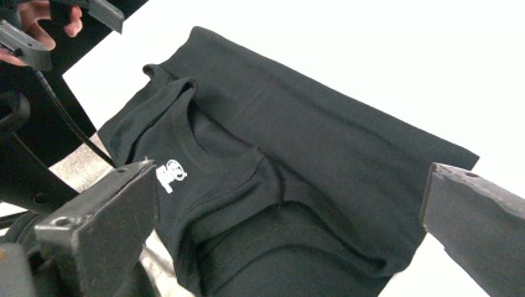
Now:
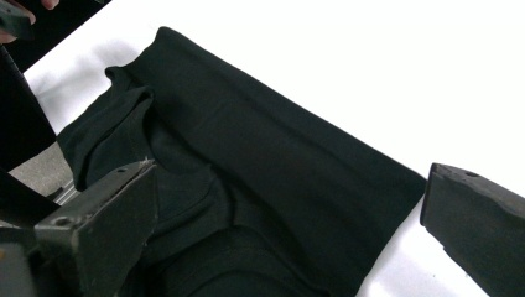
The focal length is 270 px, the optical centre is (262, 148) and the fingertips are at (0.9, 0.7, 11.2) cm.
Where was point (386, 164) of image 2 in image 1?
[431, 141]
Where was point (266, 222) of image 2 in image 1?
[315, 198]
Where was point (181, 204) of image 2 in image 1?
[228, 184]
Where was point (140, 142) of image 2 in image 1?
[184, 129]
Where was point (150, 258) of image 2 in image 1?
[202, 233]
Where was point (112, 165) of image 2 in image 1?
[156, 151]
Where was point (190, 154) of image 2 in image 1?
[233, 139]
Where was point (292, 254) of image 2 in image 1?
[342, 228]
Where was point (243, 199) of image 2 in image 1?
[291, 177]
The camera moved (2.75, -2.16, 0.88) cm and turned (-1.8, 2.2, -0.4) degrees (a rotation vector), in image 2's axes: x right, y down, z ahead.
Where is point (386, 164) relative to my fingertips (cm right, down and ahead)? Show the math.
In image 1: (431, 141)
Lens distortion: small
With the camera's turn undone = (431, 141) rotated by (1.8, -2.2, 0.4) degrees = (417, 134)
Disparity in x = 417 - 386 = 31 px
Pixels from centre = 417 - 262 = 155 px
Depth = (focal length · move right - pixels from centre · move ahead) / disparity = (270 · 2.75 - 155 · 0.88) / 31 = (742.5 - 136.4) / 31 = 606.1 / 31 = 19.6 cm
Right of the camera = (x - centre x) · depth / focal length = (386 - 262) · 19.6 / 270 = 9.0 cm
Down from the camera = (y - centre y) · depth / focal length = (164 - 148) · 19.6 / 270 = 1.2 cm
From the fingertips = (right, down, depth) - fingertips = (9.0, 1.2, 19.6) - (0.9, 0.7, 11.2) = (8.1, 0.5, 8.4) cm
Between the fingers? no
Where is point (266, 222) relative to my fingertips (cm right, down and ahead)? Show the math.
In image 1: (315, 198)
Lens distortion: small
With the camera's turn undone = (315, 198) rotated by (1.8, -2.2, 0.4) degrees = (304, 189)
Disparity in x = 304 - 266 = 38 px
Pixels from centre = 304 - 262 = 42 px
Depth = (focal length · move right - pixels from centre · move ahead) / disparity = (270 · 2.75 - 42 · 0.88) / 38 = (742.5 - 36.96) / 38 = 705.54 / 38 = 18.6 cm
Right of the camera = (x - centre x) · depth / focal length = (266 - 262) · 18.6 / 270 = 0.3 cm
Down from the camera = (y - centre y) · depth / focal length = (222 - 148) · 18.6 / 270 = 5.1 cm
From the fingertips = (right, down, depth) - fingertips = (0.3, 5.1, 18.6) - (0.9, 0.7, 11.2) = (-0.6, 4.4, 7.4) cm
Between the fingers? no
